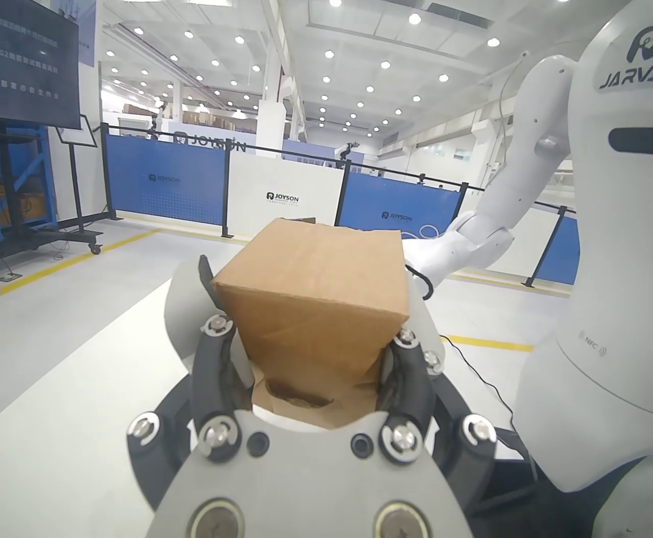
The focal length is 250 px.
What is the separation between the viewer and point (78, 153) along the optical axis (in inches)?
99.42

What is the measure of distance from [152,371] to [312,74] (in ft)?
22.406

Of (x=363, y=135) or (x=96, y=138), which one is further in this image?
(x=363, y=135)

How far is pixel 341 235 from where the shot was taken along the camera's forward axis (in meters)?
0.120

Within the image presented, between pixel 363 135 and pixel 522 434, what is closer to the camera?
pixel 522 434

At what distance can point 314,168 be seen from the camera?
291.1 cm

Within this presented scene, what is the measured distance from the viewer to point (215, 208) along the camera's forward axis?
314.3cm

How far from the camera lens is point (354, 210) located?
309.7 centimetres

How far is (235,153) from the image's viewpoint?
2.875m

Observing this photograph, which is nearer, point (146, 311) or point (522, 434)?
point (522, 434)

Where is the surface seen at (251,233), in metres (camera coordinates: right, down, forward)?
(-0.818, -0.538, 3.279)

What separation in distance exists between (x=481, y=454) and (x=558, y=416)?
1.348 ft

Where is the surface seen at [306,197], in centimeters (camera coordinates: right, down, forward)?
(-6.6, -95.4, 305.3)

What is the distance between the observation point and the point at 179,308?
0.087 meters

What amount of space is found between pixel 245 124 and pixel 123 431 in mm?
6439

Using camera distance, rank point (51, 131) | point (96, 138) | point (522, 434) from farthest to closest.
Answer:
point (96, 138) > point (51, 131) > point (522, 434)

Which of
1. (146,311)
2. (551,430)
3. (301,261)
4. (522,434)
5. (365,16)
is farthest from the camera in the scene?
(365,16)

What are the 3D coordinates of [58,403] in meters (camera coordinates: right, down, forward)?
(-0.349, 0.179, 0.305)

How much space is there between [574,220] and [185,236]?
5.080 meters

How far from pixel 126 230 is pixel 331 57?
5188 mm

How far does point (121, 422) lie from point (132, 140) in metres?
3.657

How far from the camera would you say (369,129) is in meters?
6.417

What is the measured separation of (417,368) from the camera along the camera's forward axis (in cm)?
7.9
